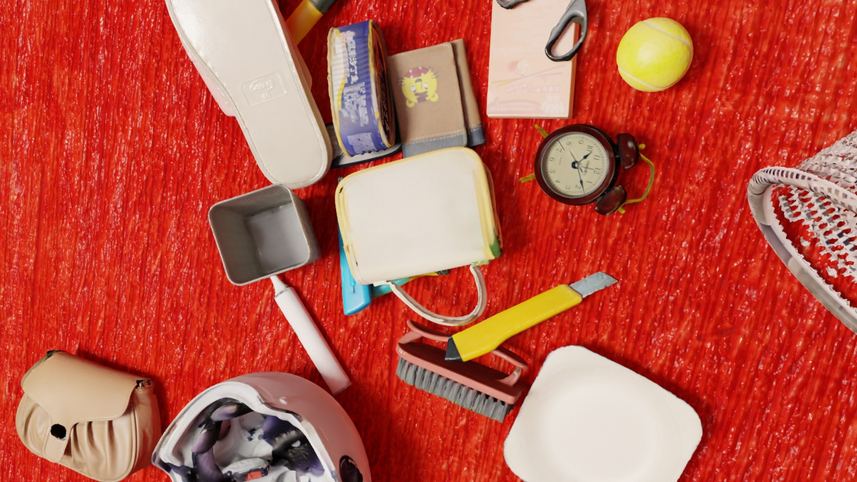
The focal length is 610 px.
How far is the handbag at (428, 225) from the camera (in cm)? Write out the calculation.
Edges: (447, 147), (447, 326)
Physical span parallel to the image plane ≈ 18.8 cm
Span in the image = 326 − 147 = 179 px
Depth = focal length × physical span / span in the image = 610 × 18.8 / 179 = 64.1 cm
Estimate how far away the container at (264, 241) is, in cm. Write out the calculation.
Edges: (217, 248), (309, 218)
Physical span parallel to the image plane ≈ 10.8 cm
Span in the image = √((309 − 217)² + (248 − 218)²) = 97 px
Depth = focal length × physical span / span in the image = 610 × 10.8 / 97 = 67.9 cm
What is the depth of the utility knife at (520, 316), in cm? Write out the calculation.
Edges: (445, 355), (610, 276)
Physical span parallel to the image plane ≈ 18.8 cm
Span in the image = √((610 − 445)² + (355 − 276)²) = 183 px
Depth = focal length × physical span / span in the image = 610 × 18.8 / 183 = 62.7 cm
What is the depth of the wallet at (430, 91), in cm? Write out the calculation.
Edges: (424, 47), (444, 148)
Physical span parallel to the image plane ≈ 10.9 cm
Span in the image = √((444 − 424)² + (148 − 47)²) = 103 px
Depth = focal length × physical span / span in the image = 610 × 10.9 / 103 = 64.6 cm
